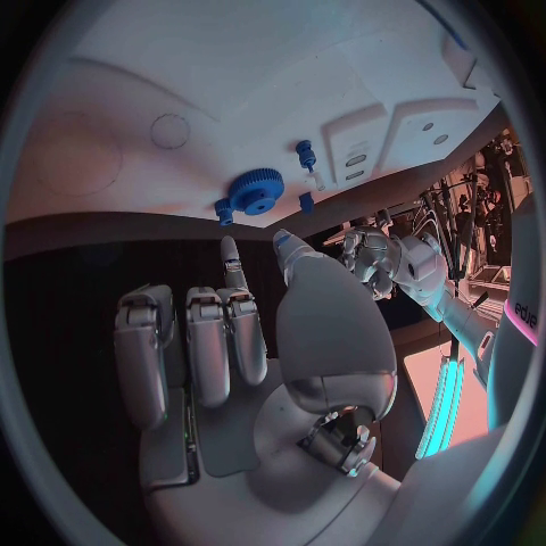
**What depth would a depth sensor at the camera report for the spot at (208, 145)?**
0.084 m

**The gear @ (258, 189) to the spot at (208, 145), how far?**
0.065 m

**Could you work out the distance between the spot at (353, 121) and the spot at (205, 123)?**
0.105 m

**Work out how far the gear @ (258, 189) is from the camera's viewpoint.**
0.142 m

**Next: the spot at (205, 123) or the spot at (361, 145), which is closer to the camera?**
the spot at (205, 123)

